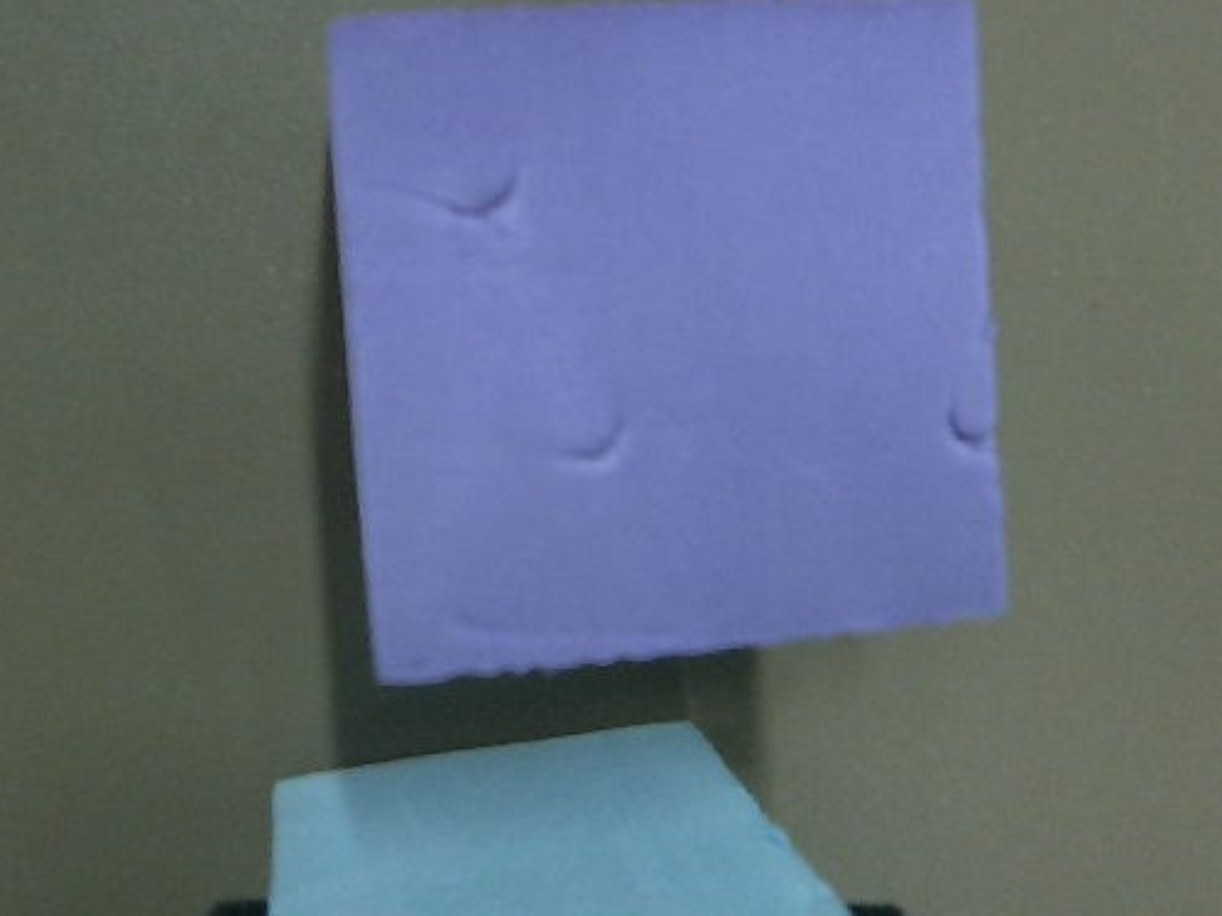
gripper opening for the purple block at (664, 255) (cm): 6.0
